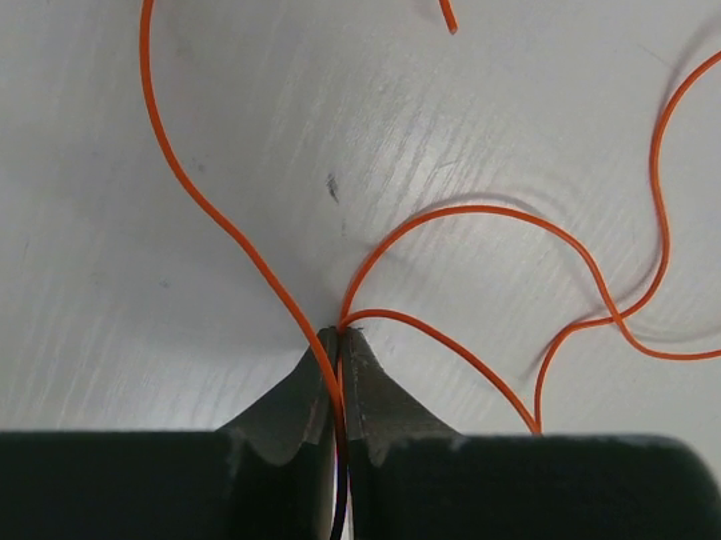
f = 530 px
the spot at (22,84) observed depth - 11cm
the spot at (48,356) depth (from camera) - 14cm
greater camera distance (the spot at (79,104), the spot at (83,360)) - the spot at (83,360)
